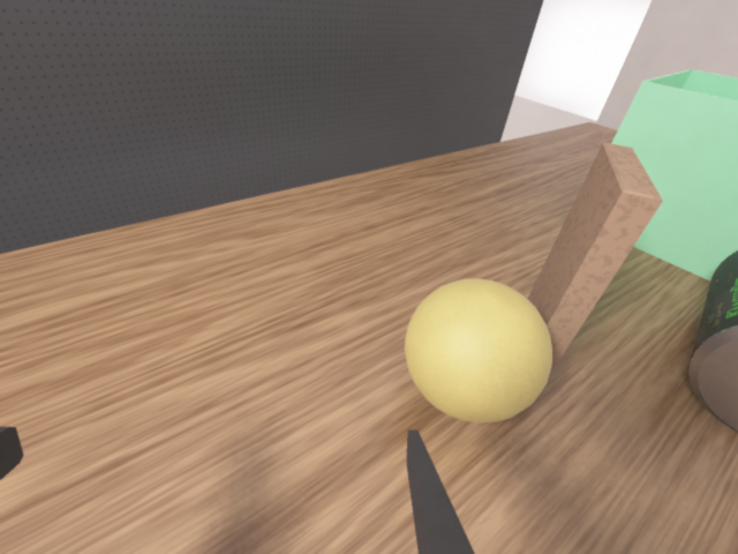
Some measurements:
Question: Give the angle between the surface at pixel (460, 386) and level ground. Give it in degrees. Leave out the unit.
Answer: 75

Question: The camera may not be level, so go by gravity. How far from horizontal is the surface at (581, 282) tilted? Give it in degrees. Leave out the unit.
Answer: 90

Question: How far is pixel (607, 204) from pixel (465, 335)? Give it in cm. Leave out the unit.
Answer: 7.8

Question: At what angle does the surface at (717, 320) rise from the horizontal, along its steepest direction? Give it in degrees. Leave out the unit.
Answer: 77

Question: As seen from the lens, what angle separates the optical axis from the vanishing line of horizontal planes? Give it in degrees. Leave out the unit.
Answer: 39

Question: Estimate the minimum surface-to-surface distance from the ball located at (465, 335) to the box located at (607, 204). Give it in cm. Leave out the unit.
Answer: 0.6

